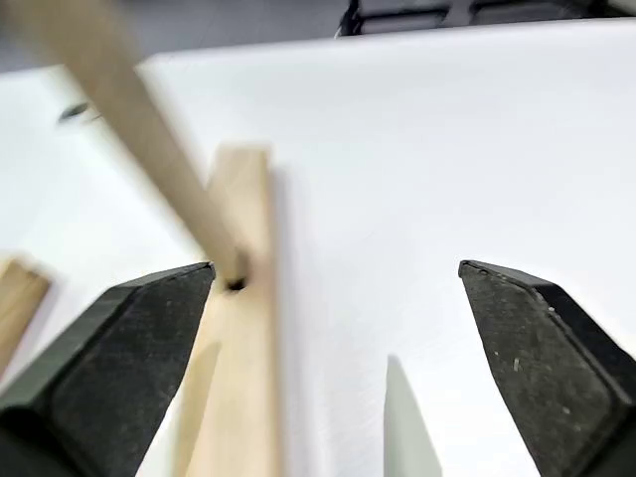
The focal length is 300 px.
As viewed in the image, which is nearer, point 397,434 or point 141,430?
point 141,430

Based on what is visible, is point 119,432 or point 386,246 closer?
point 119,432

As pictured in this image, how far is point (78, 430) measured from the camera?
52 millimetres

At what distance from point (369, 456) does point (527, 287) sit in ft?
0.29

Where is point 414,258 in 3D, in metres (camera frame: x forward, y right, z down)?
(0.168, 0.050, 0.003)

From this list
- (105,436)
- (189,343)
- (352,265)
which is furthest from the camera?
(352,265)

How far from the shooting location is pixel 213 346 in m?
0.13

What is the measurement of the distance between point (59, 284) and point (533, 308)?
0.23 meters

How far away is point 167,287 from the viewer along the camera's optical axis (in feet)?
0.25

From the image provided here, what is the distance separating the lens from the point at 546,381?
0.201 ft

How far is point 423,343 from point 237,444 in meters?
0.09

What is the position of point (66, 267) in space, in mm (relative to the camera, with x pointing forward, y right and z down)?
(188, -162, 9)

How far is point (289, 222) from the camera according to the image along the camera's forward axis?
193 millimetres

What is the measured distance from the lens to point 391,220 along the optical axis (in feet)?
0.61

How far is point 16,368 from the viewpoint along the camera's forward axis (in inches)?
5.99

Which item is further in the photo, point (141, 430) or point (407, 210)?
point (407, 210)

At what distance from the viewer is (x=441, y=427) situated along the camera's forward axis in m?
0.12

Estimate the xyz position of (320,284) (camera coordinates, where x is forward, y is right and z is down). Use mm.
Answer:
(163, -2, 17)

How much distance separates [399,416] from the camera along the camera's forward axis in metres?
0.12

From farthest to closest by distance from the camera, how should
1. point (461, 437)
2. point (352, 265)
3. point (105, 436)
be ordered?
point (352, 265)
point (461, 437)
point (105, 436)

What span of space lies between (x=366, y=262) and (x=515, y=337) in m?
0.10

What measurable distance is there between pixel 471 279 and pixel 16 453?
0.348ft
